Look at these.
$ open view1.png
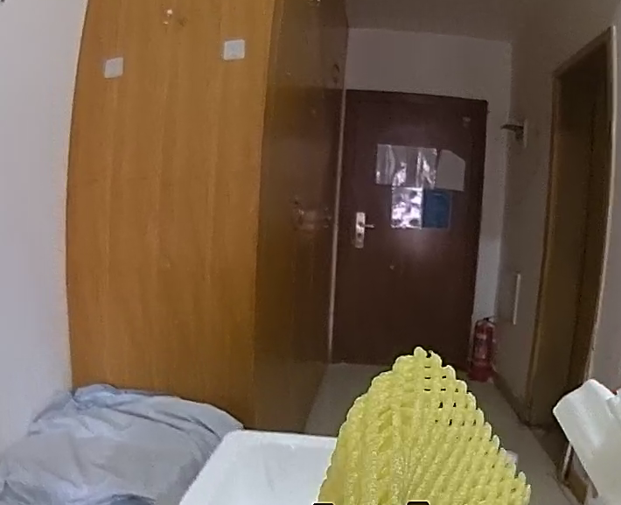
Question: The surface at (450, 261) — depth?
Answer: about 3.85 metres

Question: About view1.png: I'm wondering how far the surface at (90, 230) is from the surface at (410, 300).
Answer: about 2.80 metres

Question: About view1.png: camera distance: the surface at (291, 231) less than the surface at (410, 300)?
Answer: yes

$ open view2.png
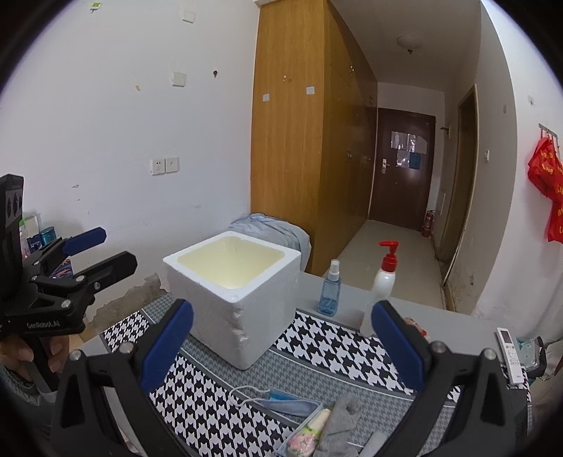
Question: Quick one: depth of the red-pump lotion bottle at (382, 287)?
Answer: about 0.34 metres

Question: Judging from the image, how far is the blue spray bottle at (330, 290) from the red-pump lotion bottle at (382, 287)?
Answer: about 0.12 metres

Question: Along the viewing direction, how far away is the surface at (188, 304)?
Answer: about 0.10 metres

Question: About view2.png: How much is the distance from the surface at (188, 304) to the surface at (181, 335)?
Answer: about 0.02 metres

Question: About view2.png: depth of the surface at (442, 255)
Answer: about 2.21 metres

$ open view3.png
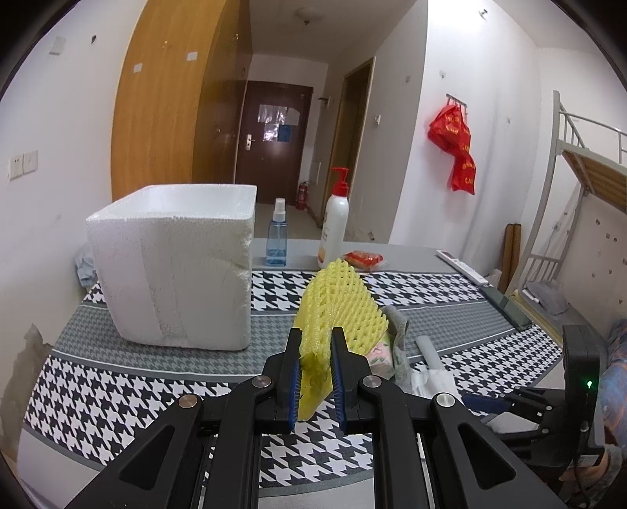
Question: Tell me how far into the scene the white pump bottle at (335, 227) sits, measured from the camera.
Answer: about 0.43 metres

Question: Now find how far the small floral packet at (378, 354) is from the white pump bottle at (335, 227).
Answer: about 0.26 metres

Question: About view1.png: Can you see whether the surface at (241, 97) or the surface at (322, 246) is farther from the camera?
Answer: the surface at (322, 246)

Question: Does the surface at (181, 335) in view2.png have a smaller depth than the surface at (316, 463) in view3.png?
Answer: yes

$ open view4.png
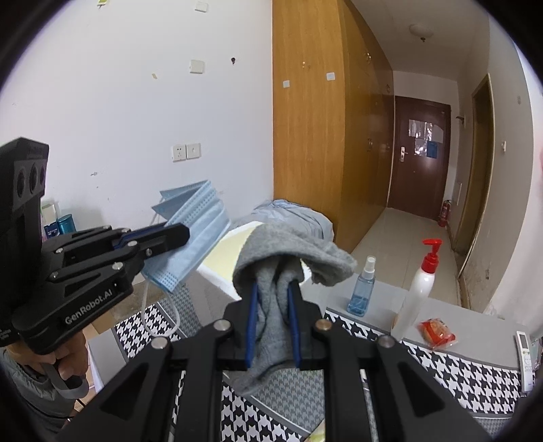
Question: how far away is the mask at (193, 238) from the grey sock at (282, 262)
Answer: about 0.08 metres

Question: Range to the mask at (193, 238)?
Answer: about 0.16 metres

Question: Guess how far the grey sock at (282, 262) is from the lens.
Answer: about 0.12 metres

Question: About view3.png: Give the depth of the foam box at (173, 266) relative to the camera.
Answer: about 0.20 metres

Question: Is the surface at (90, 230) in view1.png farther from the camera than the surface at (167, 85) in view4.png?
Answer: yes

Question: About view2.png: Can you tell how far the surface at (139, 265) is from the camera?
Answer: about 1.02 metres

